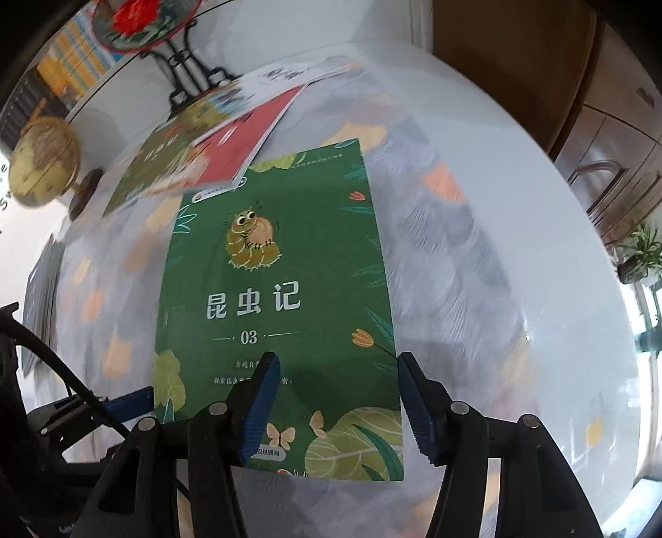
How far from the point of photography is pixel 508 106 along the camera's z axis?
0.221 metres

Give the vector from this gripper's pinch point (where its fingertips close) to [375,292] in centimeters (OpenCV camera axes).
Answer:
(2.0, -3.7, 0.0)

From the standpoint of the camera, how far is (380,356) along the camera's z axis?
4.64 inches

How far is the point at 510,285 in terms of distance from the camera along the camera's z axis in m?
0.131

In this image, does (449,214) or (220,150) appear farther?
(220,150)

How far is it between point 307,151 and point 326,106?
0.078 metres

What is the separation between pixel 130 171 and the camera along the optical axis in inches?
10.45

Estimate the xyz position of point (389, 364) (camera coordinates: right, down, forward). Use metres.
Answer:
(0.026, 0.034, 0.116)

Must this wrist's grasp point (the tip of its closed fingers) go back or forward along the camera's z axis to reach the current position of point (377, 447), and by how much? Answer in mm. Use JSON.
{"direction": "back", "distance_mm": 22}

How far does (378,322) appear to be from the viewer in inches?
4.87

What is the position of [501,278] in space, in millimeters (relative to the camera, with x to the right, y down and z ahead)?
(103, -9, 133)

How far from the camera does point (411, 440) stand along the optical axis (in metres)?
0.115

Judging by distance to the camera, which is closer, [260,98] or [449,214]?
[449,214]

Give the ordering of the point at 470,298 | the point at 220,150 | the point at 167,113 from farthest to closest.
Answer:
the point at 167,113 → the point at 220,150 → the point at 470,298

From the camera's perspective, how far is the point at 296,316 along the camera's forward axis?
0.134 m

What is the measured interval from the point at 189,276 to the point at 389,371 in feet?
0.482

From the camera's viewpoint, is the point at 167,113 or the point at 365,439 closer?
the point at 365,439

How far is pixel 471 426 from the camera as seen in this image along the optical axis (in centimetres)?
6.3

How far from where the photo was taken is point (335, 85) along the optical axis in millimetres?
228

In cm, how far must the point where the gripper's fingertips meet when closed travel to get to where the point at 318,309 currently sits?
2.9

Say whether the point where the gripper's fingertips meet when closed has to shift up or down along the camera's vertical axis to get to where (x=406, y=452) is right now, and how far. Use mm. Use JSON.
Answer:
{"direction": "down", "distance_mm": 49}

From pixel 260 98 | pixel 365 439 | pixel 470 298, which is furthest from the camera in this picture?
pixel 260 98

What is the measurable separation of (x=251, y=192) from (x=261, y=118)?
0.350ft

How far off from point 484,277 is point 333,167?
0.419 ft

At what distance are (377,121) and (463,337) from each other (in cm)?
19.5

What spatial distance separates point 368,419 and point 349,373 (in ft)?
0.081

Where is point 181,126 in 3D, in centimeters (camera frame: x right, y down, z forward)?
(-22.2, -24.3, 26.3)
